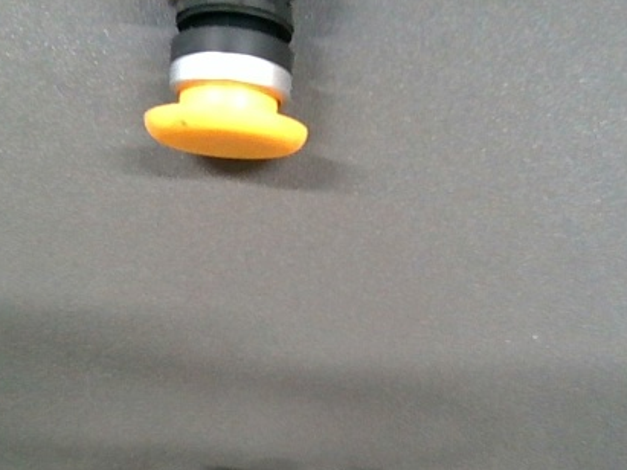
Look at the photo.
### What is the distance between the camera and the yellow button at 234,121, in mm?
It's 132 millimeters away.

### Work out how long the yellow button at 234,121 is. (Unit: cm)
Looks like 3.7 centimeters.

